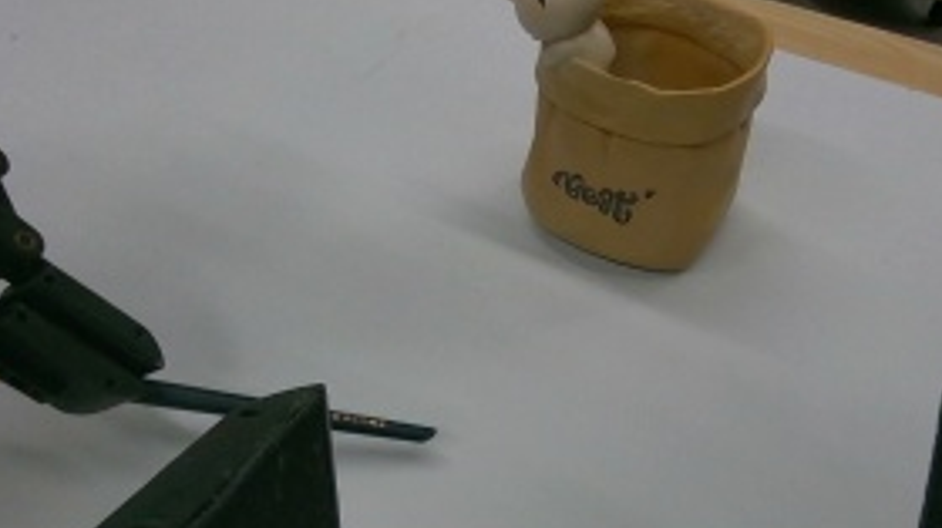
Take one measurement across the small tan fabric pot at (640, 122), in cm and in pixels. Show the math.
True size ≈ 7.0 cm
Opposite edges: (540, 95), (741, 152)
Size in pixels = sqrt((741 - 540)^2 + (152 - 95)^2) = 209 px
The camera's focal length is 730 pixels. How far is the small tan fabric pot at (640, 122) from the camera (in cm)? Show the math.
Distance from the camera = focal length * true size / size in pixels = 730 * 7.0 / 209 = 24.4 cm
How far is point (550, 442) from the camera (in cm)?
23.2
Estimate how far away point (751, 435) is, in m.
0.234
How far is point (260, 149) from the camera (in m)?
0.328
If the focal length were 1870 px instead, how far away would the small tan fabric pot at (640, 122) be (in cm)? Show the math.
Distance from the camera = focal length * true size / size in pixels = 1870 * 7.0 / 209 = 62.6 cm
